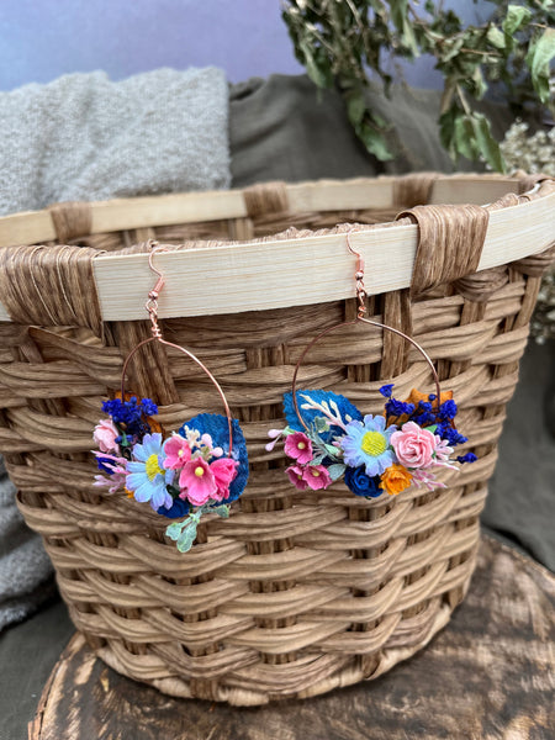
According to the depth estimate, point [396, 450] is 22.3cm from the camera.
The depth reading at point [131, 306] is 22.4cm.
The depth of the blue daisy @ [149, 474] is 22.4cm.
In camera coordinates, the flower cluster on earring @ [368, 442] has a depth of 22.7cm.
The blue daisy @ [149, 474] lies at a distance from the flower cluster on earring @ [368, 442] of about 6.0cm.
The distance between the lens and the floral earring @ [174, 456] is 21.8cm.
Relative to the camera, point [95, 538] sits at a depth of 28.6cm.
